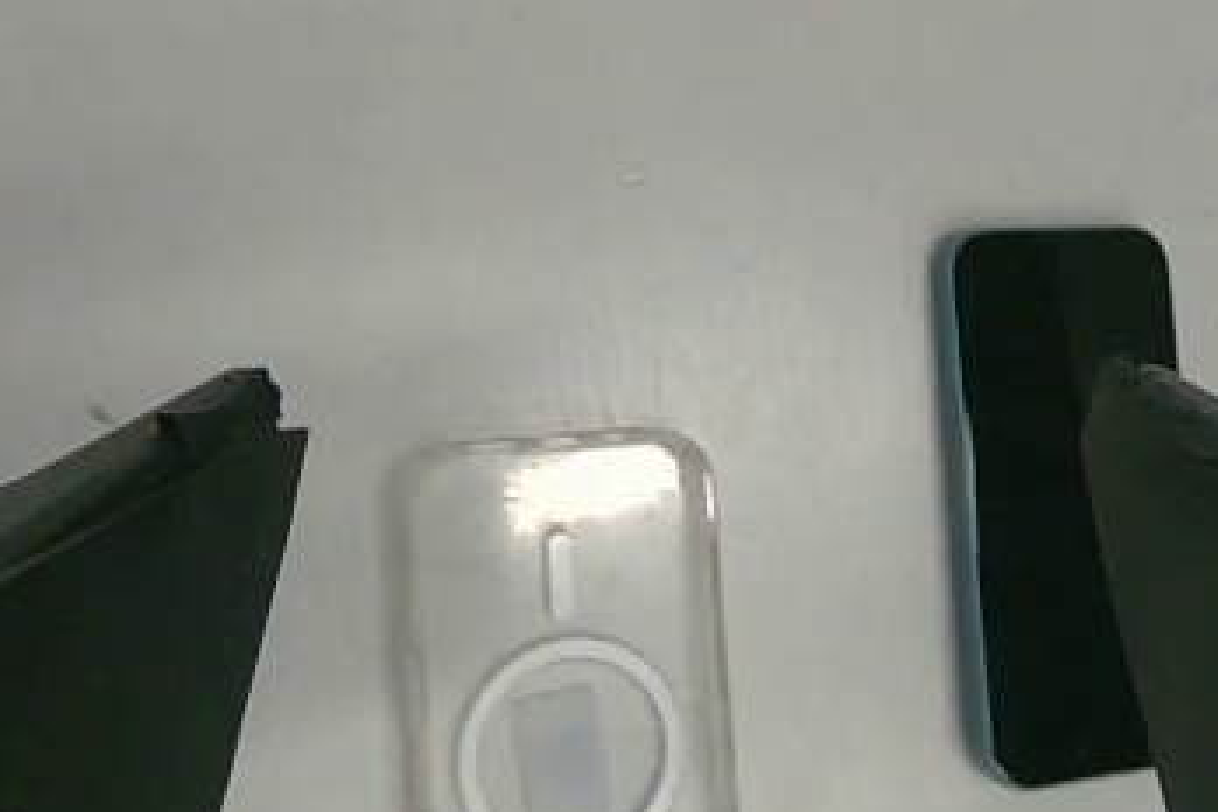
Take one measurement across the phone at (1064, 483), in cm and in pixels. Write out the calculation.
Actual size ≈ 14.3 cm
Edges: (1052, 232), (1079, 777)
Size in the image = √((1079 - 1052)² + (777 - 232)²) = 546 px
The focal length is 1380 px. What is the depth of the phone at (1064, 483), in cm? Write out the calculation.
Distance = focal length × actual size / size in the image = 1380 × 14.3 / 546 = 36.1 cm
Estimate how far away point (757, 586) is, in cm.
34.1
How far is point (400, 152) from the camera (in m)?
0.330
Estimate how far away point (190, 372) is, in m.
0.310
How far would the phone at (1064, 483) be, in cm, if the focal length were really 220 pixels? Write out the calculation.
Distance = focal length × actual size / size in the image = 220 × 14.3 / 546 = 5.8 cm
